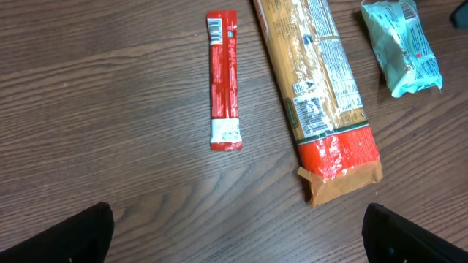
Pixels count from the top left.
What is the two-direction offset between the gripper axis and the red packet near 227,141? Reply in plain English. It's 0.008 meters left and 0.047 meters down.
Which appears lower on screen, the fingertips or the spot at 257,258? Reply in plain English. The spot at 257,258 is lower in the image.
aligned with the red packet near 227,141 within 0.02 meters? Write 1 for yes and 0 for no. 0
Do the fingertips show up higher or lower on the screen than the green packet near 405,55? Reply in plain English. In the image, the fingertips appear lower than the green packet near 405,55.
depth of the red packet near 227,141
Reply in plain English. Roughly 0.250 meters from the viewpoint.
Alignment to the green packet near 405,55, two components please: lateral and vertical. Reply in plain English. Roughly 0.195 meters right and 0.032 meters up.
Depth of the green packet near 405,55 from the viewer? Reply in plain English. 0.268 meters from the camera.
